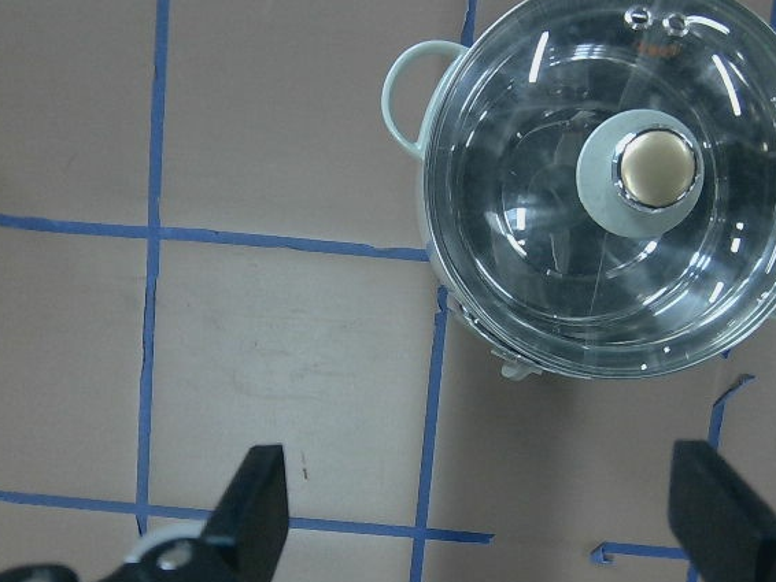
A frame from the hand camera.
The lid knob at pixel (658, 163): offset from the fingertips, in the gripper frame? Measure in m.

Right by 0.098 meters, up by 0.074 meters and forward by 0.181 meters.

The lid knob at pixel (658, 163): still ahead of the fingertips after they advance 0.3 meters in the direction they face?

Nope.

